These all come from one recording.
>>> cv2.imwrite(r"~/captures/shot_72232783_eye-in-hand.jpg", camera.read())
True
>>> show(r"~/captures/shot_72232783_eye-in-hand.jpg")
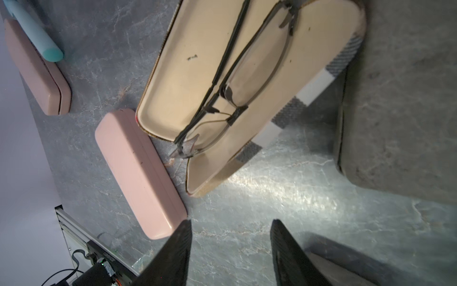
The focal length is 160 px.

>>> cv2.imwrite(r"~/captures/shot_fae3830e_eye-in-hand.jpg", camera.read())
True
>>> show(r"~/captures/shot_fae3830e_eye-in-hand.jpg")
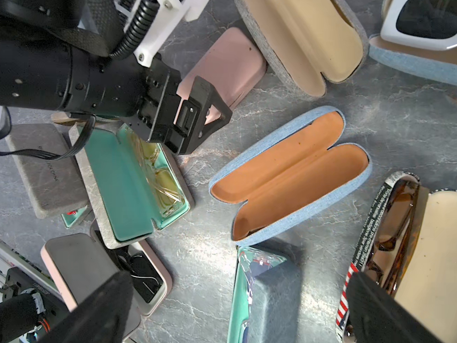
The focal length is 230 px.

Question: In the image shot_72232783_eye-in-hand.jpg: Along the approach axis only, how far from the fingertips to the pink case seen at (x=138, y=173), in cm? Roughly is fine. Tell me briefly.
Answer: Roughly 9 cm.

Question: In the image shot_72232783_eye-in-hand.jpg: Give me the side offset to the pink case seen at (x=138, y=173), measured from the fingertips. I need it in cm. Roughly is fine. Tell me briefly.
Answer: About 11 cm to the left, I think.

